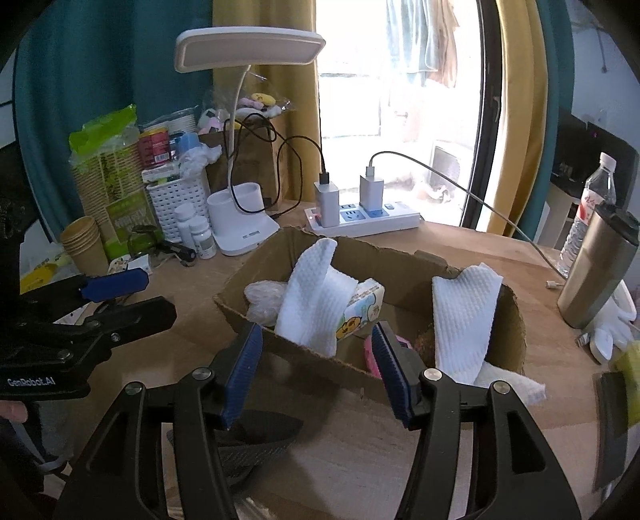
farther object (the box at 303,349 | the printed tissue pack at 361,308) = printed tissue pack
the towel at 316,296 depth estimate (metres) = 0.20
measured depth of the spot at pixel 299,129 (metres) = 0.47
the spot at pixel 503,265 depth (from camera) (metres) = 0.30
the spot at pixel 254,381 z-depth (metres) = 0.21
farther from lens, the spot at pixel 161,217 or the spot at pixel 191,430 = spot at pixel 161,217
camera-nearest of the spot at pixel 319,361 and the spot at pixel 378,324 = spot at pixel 378,324
